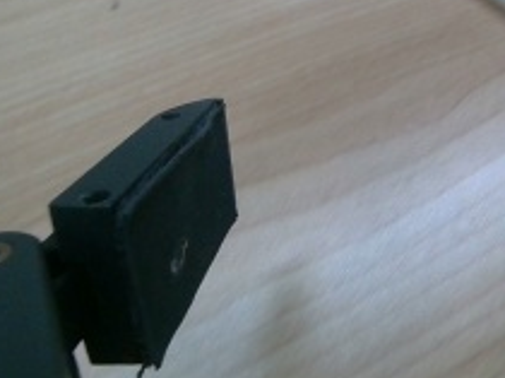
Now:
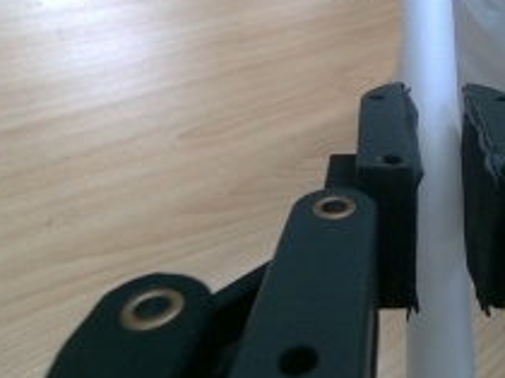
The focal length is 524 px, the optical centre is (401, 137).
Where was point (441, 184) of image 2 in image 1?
moved
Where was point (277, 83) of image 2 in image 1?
out of view
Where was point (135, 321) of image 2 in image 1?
on the gripper
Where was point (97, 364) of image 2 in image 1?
on the gripper
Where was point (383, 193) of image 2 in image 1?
on the gripper
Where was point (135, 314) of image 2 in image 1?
on the gripper
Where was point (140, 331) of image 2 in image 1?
on the gripper
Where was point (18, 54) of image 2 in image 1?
out of view
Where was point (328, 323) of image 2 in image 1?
on the gripper
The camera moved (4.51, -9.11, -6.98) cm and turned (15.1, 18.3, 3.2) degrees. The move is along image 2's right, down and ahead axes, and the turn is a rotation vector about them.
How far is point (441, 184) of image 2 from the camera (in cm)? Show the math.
In image 1: it moved, so can't triangulate
Estimated depth ≈ 10.5 cm
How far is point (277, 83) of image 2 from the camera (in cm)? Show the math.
In image 1: out of view, so can't triangulate
Estimated depth ≈ 38.7 cm
